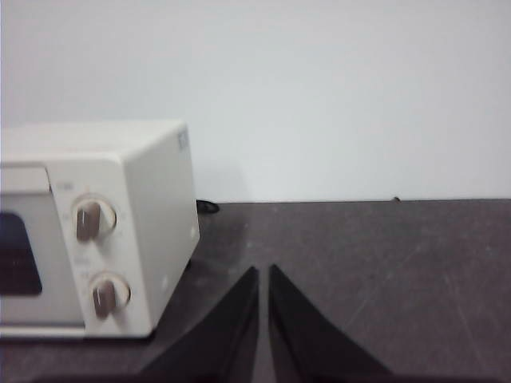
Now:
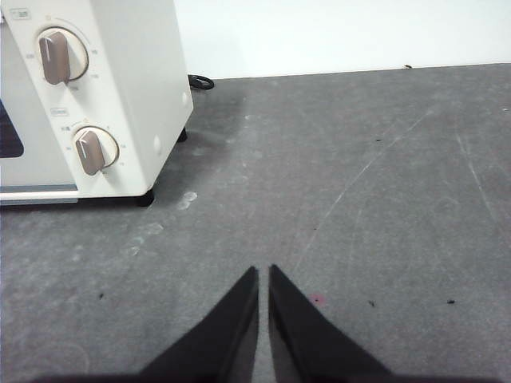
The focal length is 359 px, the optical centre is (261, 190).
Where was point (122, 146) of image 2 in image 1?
[134, 290]
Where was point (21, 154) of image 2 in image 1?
[38, 294]
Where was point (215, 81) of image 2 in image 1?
[220, 205]
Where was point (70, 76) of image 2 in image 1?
[98, 235]
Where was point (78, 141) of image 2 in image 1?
[95, 289]
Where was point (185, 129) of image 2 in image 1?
[190, 260]
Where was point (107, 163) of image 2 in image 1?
[117, 305]
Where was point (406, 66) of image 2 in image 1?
[395, 198]
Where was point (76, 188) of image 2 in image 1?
[84, 328]
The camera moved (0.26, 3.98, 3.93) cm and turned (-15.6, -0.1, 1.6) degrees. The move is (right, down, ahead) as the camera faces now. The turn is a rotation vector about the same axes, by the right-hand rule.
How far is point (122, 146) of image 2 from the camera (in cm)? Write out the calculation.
Same point in image 1: (134, 290)
Lens distortion: small
Without the rotation = (134, 290) rotated by (15.6, 0.1, -1.6) degrees = (141, 193)
Disparity in y = 193 - 146 = 47 px
Pixels from centre = 193 - 190 = 3 px
Depth = (focal length · move down - pixels from centre · move ahead) / disparity = (359 · 3.98 - 3 · 3.93) / 47 = (1428.82 - 11.79) / 47 = 1417.03 / 47 = 30.1 cm
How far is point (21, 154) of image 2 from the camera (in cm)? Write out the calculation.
Same point in image 1: (38, 294)
Lens distortion: small
Without the rotation = (38, 294) rotated by (15.6, 0.1, -1.6) degrees = (50, 199)
Disparity in y = 199 - 154 = 45 px
Pixels from centre = 199 - 190 = 9 px
Depth = (focal length · move down - pixels from centre · move ahead) / disparity = (359 · 3.98 - 9 · 3.93) / 45 = (1428.82 - 35.37) / 45 = 1393.45 / 45 = 31.0 cm
